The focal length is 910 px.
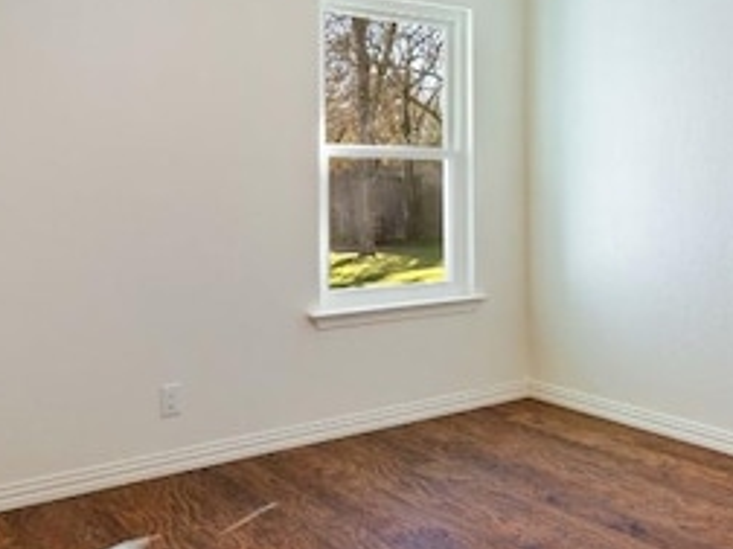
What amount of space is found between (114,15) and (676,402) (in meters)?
2.78

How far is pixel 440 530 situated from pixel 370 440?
1052mm

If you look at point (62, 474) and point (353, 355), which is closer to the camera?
point (62, 474)

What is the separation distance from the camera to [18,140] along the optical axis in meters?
3.28

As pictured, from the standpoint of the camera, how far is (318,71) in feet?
12.7

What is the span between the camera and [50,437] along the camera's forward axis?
3.44 meters

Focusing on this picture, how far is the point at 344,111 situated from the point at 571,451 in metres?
1.79

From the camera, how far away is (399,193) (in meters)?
4.33

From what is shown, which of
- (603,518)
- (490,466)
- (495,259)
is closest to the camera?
(603,518)

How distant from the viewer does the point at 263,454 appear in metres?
3.86

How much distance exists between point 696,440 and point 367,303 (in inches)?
61.4

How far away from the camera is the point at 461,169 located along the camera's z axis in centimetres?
443

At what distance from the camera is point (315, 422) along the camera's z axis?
158 inches

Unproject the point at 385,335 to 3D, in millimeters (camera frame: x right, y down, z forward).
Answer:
(104, 270, 4192)

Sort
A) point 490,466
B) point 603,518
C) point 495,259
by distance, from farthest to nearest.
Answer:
point 495,259, point 490,466, point 603,518

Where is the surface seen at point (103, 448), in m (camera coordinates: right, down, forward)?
(-0.95, 0.63, 3.55)

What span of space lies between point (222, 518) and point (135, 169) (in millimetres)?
1312

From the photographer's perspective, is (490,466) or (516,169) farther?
(516,169)

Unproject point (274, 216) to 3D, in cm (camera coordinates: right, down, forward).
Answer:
(-37, -25, 385)

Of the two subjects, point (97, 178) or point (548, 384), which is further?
point (548, 384)

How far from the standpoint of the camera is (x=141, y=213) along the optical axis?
354 cm

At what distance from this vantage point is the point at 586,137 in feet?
13.8

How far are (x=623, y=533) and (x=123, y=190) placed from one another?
84.8 inches
